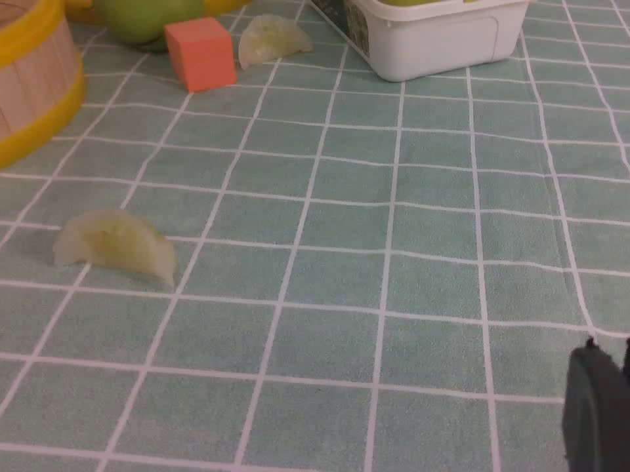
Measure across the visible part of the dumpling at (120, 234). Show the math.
Physical size ≈ 3.0 cm
Edge pixels: (113, 268), (125, 211)
Apparent size = √((125 - 113)² + (268 - 211)²) = 58 px
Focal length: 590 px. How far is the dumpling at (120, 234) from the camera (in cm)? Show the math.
Depth = focal length × physical size / apparent size = 590 × 3.0 / 58 = 30.5 cm
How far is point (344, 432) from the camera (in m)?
0.238
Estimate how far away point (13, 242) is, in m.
0.308
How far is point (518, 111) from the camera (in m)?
0.426
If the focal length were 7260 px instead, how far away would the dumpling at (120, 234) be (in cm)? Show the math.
Depth = focal length × physical size / apparent size = 7260 × 3.0 / 58 = 375.5 cm
